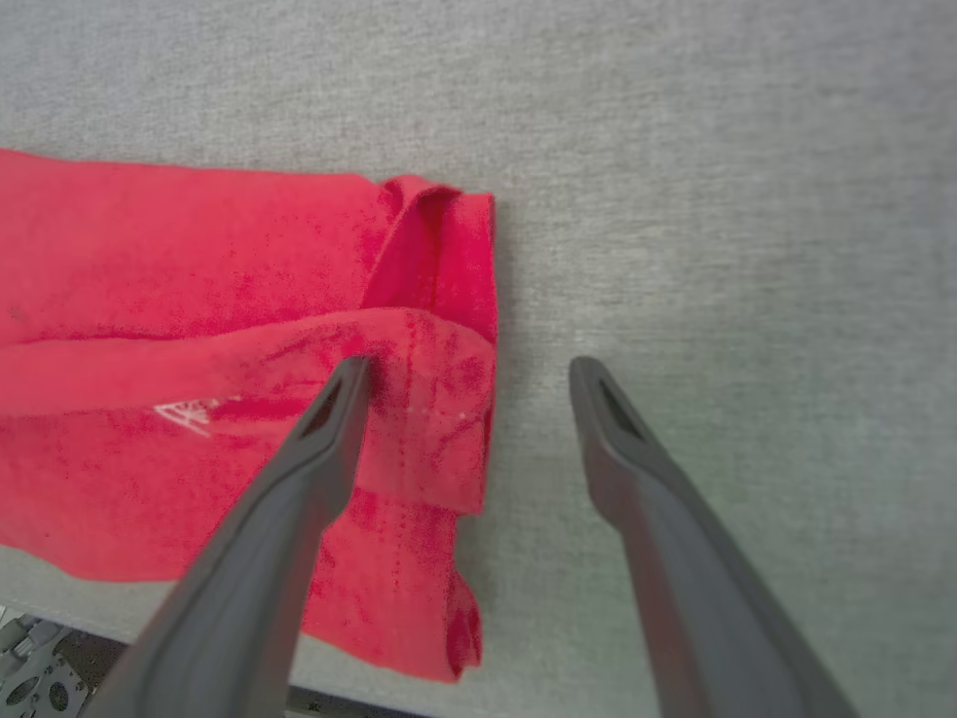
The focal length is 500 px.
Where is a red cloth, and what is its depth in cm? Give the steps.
Position in the image: (52, 294)
Edges: (134, 579), (159, 167)
Apparent size = √((159 − 134)² + (579 − 167)²) = 413 px
Actual size ≈ 13.3 cm
Distance = focal length × actual size ÷ apparent size = 500 × 13.3 ÷ 413 = 16.1 cm
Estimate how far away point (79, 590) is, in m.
0.189
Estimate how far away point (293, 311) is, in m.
0.140
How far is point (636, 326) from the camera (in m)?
0.120
